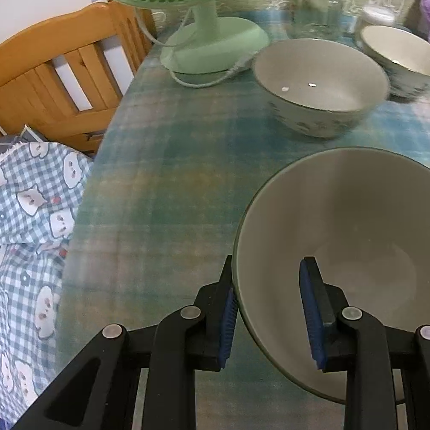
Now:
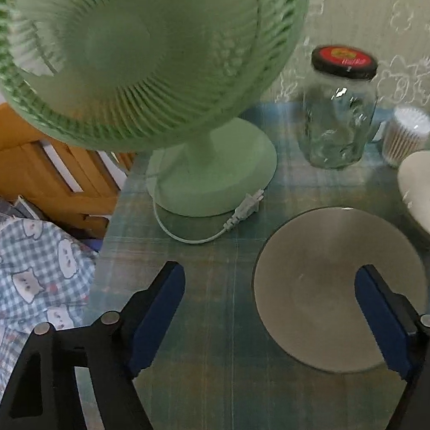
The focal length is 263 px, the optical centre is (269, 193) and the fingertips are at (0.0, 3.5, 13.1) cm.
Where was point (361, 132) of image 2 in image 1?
[333, 15]
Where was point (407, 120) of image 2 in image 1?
[375, 11]
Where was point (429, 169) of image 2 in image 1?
[391, 39]
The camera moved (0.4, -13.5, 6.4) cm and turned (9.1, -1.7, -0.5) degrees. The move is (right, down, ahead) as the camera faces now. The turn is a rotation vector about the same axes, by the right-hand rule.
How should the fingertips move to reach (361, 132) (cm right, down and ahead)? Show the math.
In image 1: (333, 15)
Lens distortion: too large to triangulate
Depth by eye ≈ 27.0 cm
Right of the camera ≈ 10.1 cm
Down from the camera ≈ -6.7 cm
Offset = (right, down, depth) - fingertips = (10.1, -6.7, 27.0) - (0.0, 3.5, 13.1) = (10.1, -10.2, 13.9) cm
Between the fingers? no
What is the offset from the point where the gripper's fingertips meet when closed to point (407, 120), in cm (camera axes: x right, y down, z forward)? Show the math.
In image 1: (375, 11)
Lens distortion: too large to triangulate
Depth by eye ≈ 27.8 cm
Right of the camera ≈ 16.7 cm
Down from the camera ≈ -8.9 cm
Offset = (right, down, depth) - fingertips = (16.7, -8.9, 27.8) - (0.0, 3.5, 13.1) = (16.7, -12.4, 14.7) cm
Between the fingers? no
